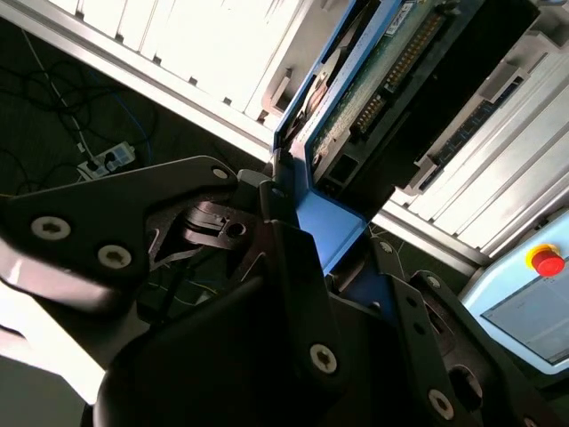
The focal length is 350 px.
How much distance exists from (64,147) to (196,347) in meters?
1.494

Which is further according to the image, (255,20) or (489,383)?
(255,20)

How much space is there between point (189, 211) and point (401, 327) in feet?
0.215

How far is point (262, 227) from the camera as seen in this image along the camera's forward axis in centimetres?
10.0

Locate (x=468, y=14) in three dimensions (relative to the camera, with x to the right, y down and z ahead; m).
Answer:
(0.052, -0.056, 0.098)

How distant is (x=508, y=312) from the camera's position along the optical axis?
1.505ft

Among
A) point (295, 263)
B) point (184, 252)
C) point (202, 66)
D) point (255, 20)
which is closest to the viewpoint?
point (295, 263)

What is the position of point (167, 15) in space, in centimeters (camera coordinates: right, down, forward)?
(-11.0, -18.6, 33.1)

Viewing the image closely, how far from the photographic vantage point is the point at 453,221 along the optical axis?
432 mm

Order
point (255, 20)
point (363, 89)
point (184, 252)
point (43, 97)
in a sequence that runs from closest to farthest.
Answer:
point (184, 252) < point (363, 89) < point (255, 20) < point (43, 97)

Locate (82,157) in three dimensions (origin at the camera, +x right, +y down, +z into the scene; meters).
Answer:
(-0.759, -0.206, 1.317)

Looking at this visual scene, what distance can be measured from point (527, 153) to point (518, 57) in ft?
0.366

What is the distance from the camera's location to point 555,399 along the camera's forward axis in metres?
1.906

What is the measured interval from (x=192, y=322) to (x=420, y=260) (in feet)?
5.199

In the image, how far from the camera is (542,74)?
343 millimetres

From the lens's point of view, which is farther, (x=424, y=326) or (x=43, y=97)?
(x=43, y=97)

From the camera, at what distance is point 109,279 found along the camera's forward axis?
6.3cm

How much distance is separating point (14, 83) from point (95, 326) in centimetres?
150.4

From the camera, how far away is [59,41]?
1.127 feet

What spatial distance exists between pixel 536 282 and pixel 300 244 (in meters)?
0.464

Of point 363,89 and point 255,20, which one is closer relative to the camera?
point 363,89

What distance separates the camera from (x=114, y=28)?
0.338 metres

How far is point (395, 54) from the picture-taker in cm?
11.6
